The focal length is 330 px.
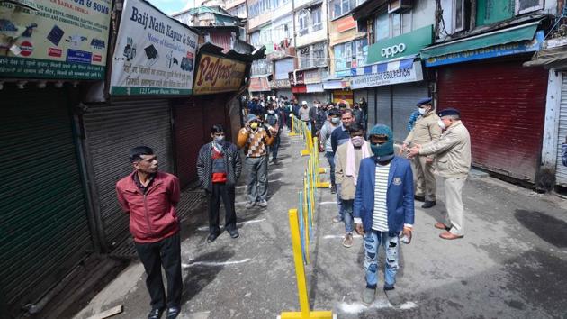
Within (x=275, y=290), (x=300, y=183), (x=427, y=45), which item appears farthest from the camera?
(x=427, y=45)

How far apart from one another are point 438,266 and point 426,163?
8.44 ft

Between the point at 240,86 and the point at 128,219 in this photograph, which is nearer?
the point at 128,219

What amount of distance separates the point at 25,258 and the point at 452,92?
11.5 metres

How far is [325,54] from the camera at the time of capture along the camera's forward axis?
85.5ft

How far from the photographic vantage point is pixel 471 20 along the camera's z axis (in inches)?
396

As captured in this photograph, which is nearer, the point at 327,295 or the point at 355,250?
the point at 327,295

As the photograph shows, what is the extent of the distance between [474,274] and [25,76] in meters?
5.71

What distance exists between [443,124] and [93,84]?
5.44 m

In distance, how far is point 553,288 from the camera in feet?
12.5

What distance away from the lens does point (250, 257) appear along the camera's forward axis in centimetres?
506

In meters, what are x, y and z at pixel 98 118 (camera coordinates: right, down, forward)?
(-3.14, -0.70, 5.63)

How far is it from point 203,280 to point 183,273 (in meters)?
0.43

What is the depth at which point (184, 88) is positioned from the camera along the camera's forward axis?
25.8ft

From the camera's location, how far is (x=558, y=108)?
701cm

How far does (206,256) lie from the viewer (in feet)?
17.1

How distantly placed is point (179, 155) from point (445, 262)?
700cm

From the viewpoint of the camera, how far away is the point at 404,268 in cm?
438

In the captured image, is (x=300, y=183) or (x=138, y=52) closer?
(x=138, y=52)

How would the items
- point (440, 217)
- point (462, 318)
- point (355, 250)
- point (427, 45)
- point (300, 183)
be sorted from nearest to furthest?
point (462, 318), point (355, 250), point (440, 217), point (300, 183), point (427, 45)

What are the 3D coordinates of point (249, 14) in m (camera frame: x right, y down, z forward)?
(-3.85, -16.48, 37.84)

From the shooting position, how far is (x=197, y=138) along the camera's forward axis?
10.3 metres

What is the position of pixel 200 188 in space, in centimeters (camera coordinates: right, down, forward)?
(-237, 83, 943)
